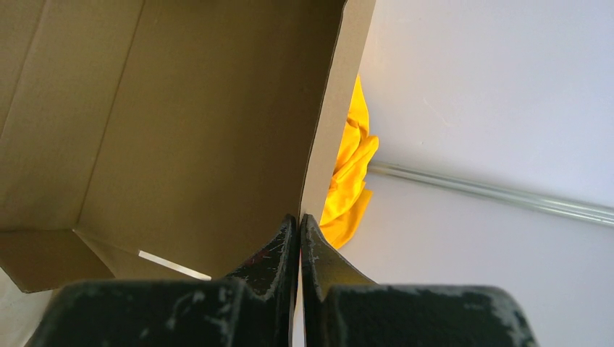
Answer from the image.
### How do point (x=455, y=192) and point (x=108, y=275) compare, which is closer to the camera?
[A] point (x=108, y=275) [B] point (x=455, y=192)
A

### which is deeper point (x=436, y=197) or point (x=313, y=277)
[A] point (x=436, y=197) [B] point (x=313, y=277)
A

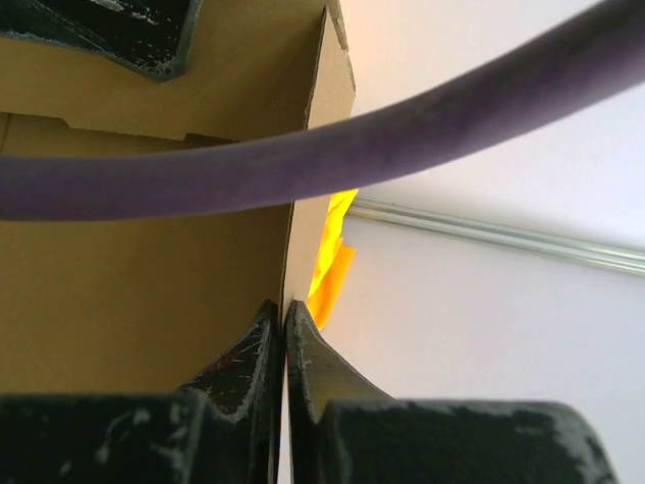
### How do point (x=150, y=88) and point (x=621, y=318) compare, which is closer to the camera?
[A] point (x=621, y=318) [B] point (x=150, y=88)
B

### which is deeper point (x=477, y=250) or point (x=611, y=427)
[A] point (x=477, y=250) [B] point (x=611, y=427)
A

